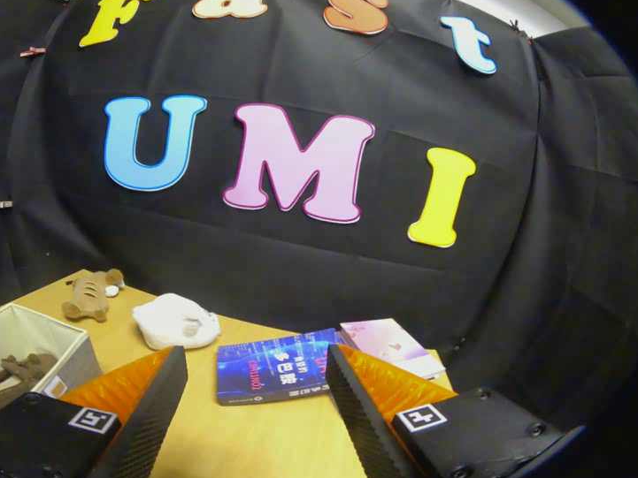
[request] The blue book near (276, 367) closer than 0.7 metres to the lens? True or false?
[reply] True.
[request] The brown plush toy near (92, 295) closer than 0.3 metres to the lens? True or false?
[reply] False.
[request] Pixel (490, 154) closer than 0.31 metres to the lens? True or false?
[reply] False.
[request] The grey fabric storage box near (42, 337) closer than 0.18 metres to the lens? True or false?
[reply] False.
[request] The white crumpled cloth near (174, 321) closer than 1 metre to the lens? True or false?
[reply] True.
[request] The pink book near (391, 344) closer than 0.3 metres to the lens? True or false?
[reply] False.
